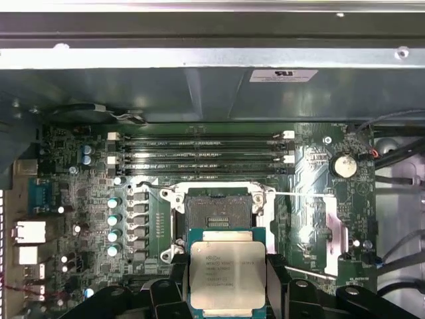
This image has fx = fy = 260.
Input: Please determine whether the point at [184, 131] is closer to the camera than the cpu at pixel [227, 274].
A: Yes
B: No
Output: B
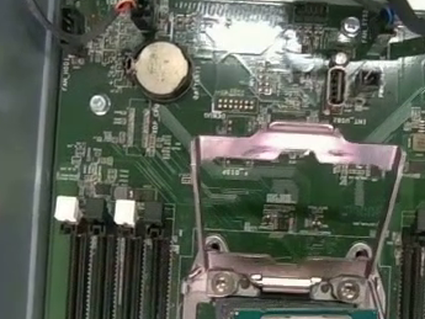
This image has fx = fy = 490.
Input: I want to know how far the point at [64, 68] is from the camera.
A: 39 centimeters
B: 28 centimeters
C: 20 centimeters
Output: C
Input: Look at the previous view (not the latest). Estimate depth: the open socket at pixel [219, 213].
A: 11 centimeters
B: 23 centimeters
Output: B
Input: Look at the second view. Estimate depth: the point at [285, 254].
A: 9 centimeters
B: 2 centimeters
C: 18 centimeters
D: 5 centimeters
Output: C
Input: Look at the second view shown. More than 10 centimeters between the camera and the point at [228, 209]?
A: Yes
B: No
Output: A
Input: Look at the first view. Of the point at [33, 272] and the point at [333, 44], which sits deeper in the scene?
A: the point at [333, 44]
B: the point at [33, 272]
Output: B
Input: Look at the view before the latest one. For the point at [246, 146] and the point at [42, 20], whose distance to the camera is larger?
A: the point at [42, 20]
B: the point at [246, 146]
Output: B
